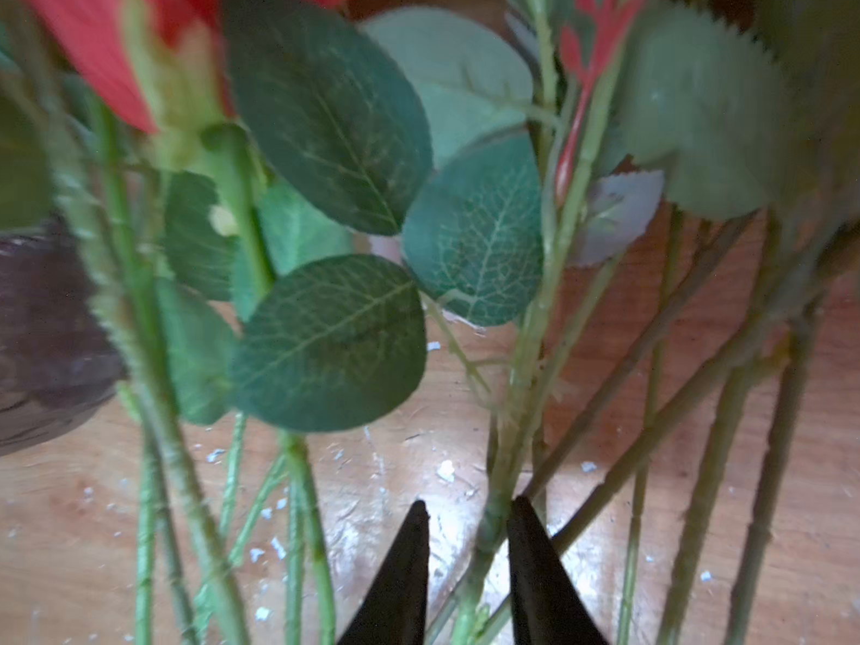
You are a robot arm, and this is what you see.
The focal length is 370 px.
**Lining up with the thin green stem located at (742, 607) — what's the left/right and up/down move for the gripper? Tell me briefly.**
The move is 0.087 metres right and 0.044 metres down.

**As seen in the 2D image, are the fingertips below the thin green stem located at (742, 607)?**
No.

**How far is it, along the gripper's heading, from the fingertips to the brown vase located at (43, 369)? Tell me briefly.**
About 0.047 metres.

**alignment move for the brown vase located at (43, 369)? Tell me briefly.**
About 0.151 metres left and 0.010 metres up.

